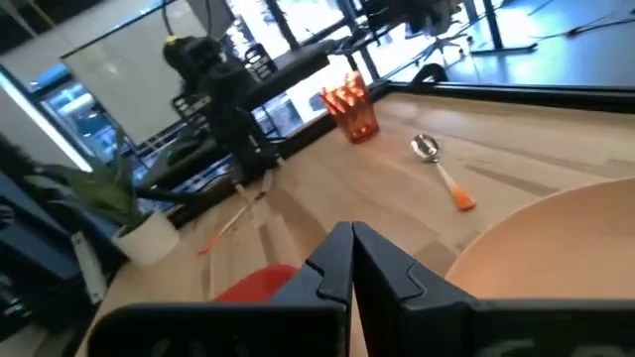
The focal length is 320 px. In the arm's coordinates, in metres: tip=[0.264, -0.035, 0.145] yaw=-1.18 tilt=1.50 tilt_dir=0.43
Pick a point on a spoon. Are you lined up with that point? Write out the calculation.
Spoon: at (427, 149)
Spot straight below the gripper: below the picture
Gap right in the picture ≈ 0.076 m
Gap up in the picture ≈ 0.336 m
Picture right, in the arm's axes = (cos(yaw), sin(yaw)) = (cos(-1.18), sin(-1.18)) = (0.381, -0.925)
Picture up, in the arm's axes = (-sin(yaw), cos(yaw)) = (0.925, 0.381)
Move = gap right × picture right + gap up × picture up = 0.076 × (0.381, -0.925) + 0.336 × (0.925, 0.381) = (0.340, 0.058) m
Target = tip + move = (0.264, -0.035) + (0.340, 0.058) = (0.604, 0.023) m
Distance to move = √(0.340² + 0.058²) = 0.345 m
Lined up (within 0.02 m)? 0.345 ≥ 0.02, so no
